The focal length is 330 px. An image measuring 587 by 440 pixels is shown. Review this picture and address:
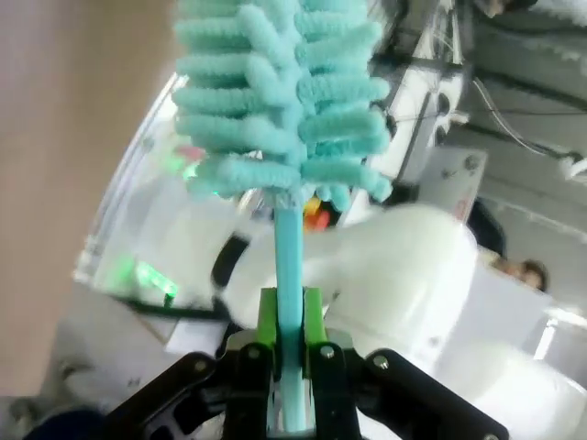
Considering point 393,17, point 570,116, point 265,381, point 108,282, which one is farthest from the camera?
point 570,116

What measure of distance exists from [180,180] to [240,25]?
1.285ft

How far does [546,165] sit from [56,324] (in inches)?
119.08

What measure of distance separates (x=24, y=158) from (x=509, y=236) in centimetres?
269.5

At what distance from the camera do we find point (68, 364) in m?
1.099

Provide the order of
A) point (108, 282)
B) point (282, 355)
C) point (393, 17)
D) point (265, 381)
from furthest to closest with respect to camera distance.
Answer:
point (393, 17) > point (108, 282) > point (282, 355) > point (265, 381)

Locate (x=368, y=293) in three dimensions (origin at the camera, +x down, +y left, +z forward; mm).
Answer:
(56, -60, 262)

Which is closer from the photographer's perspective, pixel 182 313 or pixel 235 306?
pixel 235 306

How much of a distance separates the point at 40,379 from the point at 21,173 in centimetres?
19.1

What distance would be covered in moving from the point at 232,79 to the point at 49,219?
0.210m

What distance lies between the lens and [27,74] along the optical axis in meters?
0.157

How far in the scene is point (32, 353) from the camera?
213 millimetres

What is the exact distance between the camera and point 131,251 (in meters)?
0.425

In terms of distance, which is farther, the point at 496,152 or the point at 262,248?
the point at 496,152

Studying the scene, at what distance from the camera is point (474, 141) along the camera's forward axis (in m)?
2.506

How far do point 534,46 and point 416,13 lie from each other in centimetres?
279.3

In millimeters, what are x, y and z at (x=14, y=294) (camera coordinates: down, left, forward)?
(56, 222, 193)

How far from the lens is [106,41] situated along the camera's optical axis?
0.195 meters

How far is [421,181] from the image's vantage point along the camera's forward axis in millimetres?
1031

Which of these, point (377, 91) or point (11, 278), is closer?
point (377, 91)

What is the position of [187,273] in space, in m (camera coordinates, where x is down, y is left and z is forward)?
(0.057, 0.125, 0.377)

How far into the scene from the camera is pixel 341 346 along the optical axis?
0.367 feet

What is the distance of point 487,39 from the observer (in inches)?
102.03
